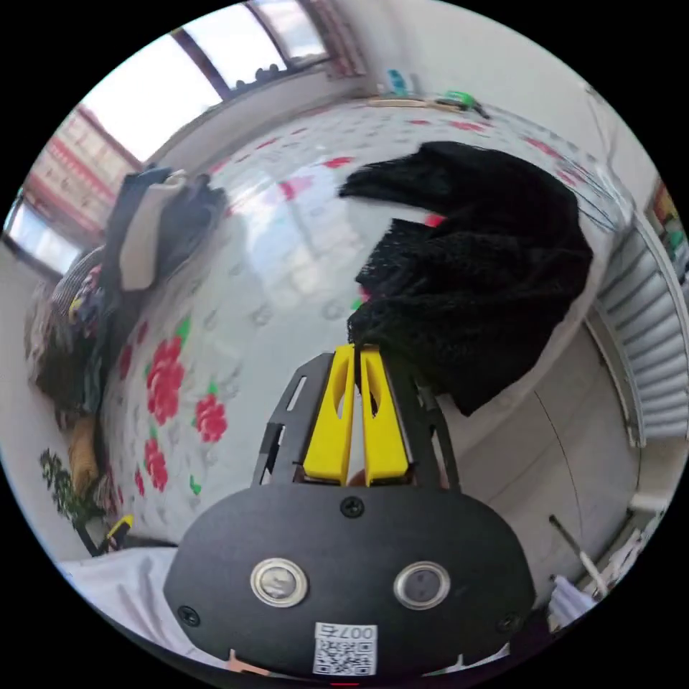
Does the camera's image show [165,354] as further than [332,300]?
Yes

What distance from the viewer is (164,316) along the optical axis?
0.454 m

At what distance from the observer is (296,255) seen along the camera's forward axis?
0.353m

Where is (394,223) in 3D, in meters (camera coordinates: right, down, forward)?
(0.086, -0.224, 0.310)

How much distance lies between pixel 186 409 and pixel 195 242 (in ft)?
1.627

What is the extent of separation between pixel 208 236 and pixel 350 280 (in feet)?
1.794

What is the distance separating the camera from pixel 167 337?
1.371ft

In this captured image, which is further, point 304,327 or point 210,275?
point 210,275

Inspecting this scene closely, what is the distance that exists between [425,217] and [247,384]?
1.401 ft

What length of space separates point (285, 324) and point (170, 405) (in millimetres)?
349

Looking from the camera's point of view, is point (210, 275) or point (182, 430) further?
point (210, 275)

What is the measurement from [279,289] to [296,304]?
55 mm

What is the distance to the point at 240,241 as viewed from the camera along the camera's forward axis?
0.429 m

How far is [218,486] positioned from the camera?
26.3 cm

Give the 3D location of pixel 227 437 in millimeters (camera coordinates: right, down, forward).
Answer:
(-196, 142, 284)

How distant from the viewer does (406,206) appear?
0.329 meters

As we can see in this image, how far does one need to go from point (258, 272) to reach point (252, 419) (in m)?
0.280

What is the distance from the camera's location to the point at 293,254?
0.356 m

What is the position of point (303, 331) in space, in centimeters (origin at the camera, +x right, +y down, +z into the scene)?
(-6.3, -2.9, 29.9)

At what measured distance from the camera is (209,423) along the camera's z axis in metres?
0.302

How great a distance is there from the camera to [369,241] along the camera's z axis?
321 mm
